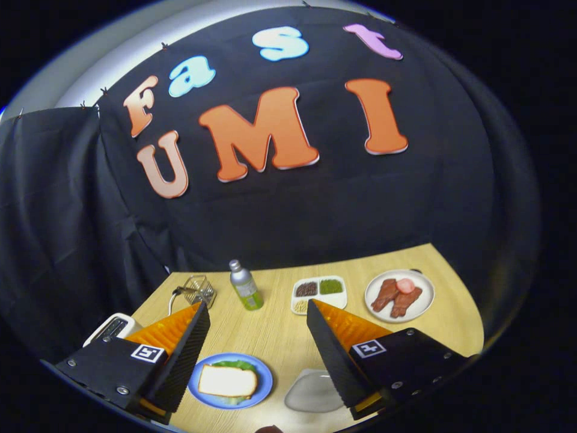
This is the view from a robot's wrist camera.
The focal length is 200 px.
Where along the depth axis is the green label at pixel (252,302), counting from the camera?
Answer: Its depth is about 51 cm.
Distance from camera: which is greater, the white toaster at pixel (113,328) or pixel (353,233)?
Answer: Pixel (353,233), by depth.
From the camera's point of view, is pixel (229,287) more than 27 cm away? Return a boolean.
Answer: true
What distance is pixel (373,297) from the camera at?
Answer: Close to 45 cm.
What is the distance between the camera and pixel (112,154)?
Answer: 72 cm, roughly.
